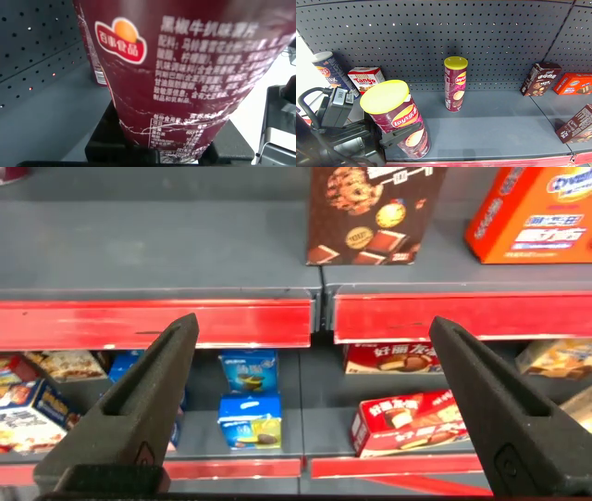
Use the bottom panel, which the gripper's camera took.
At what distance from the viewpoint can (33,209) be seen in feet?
0.99

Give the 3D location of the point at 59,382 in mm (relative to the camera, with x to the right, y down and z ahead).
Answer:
(-440, 90, 561)

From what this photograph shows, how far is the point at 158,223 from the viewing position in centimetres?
28.9

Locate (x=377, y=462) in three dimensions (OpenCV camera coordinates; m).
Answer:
(0.146, 0.225, 0.524)

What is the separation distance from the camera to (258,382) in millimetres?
540

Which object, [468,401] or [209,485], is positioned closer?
[468,401]

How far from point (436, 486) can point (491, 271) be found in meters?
0.46

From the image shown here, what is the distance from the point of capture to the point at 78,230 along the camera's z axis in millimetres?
281

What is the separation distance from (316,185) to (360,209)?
3.6 centimetres

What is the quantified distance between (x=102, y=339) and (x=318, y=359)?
44.8cm

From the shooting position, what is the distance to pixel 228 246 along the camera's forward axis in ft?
0.87

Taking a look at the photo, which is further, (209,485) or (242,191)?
(209,485)

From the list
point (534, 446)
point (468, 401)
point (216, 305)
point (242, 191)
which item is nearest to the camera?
point (534, 446)

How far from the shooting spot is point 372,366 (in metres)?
0.60

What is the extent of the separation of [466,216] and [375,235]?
0.13 m

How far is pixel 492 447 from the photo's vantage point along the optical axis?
8.3 centimetres

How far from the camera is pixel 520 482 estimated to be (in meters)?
0.07

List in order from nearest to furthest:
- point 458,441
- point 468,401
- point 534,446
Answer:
point 534,446 → point 468,401 → point 458,441

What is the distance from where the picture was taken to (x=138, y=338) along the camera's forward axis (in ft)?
0.79

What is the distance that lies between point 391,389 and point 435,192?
1.489 ft

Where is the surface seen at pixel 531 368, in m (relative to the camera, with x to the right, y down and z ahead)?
(0.472, 0.070, 0.593)

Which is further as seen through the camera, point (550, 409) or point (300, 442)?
point (300, 442)

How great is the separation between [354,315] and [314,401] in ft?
1.24
